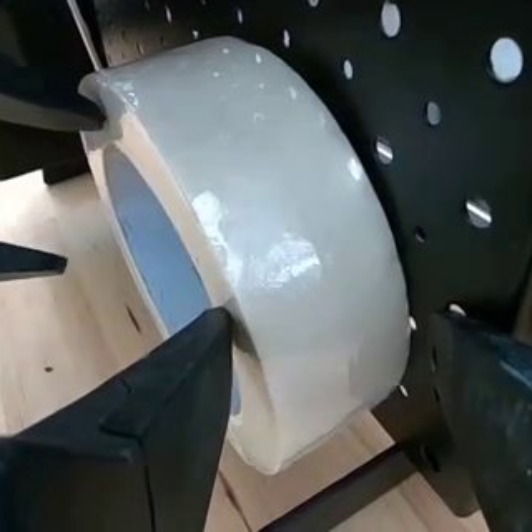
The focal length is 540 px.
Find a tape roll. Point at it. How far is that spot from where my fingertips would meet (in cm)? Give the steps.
Where the fingertips would meet: pixel (336, 327), depth ≈ 10.9 cm
Tape roll: pixel (251, 225), depth ≈ 10.6 cm
Ahead = object depth − fingertip depth = 10.6 − 10.9 = -0.3 cm
Right of the fingertips ≈ -1.7 cm
Down from the fingertips ≈ -2.1 cm
Straight-line distance = √(ahead² + right² + down²) = √((-0.3)² + (-1.7)² + (-2.1)²) = 2.7 cm
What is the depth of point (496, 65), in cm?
7.9
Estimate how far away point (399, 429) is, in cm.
14.6
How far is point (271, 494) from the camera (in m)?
0.173
